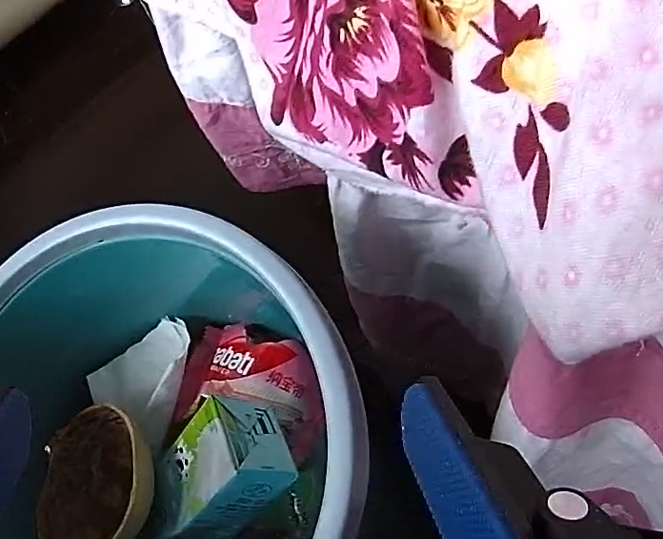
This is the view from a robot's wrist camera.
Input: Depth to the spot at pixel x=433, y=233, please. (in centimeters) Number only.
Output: 31.4
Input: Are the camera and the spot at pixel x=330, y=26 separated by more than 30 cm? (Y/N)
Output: N
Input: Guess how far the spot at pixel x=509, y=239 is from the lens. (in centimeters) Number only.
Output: 16.1
